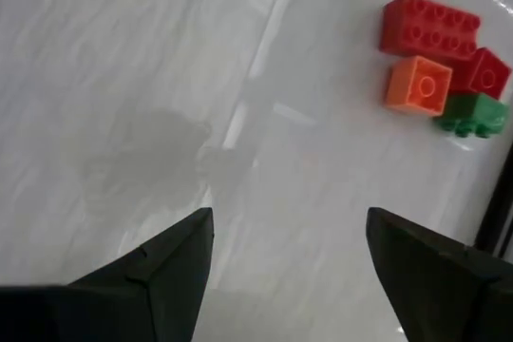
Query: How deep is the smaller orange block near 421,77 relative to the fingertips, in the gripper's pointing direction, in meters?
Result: Around 0.122 meters forward.
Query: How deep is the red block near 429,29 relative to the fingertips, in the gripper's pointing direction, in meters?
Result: Around 0.130 meters forward.
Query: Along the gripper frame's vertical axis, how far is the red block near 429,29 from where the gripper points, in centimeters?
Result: Move the gripper 7.2 centimeters up.
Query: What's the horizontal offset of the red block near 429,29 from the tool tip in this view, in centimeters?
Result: Close to 10.5 centimeters right.
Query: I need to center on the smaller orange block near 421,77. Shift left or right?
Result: Right, no doubt.
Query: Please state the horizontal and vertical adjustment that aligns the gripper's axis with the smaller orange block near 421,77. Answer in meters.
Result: Move 0.101 meters right and 0.042 meters up.
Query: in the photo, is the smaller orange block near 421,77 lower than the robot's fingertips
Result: No.
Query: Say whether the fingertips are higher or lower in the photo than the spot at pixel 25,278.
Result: The fingertips are higher in the photo.
